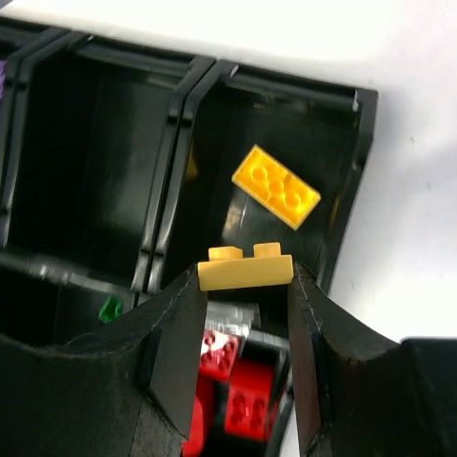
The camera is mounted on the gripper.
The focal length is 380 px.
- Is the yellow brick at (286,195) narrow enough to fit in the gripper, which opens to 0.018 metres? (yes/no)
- No.
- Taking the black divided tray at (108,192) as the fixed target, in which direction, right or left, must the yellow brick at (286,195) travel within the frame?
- Left.
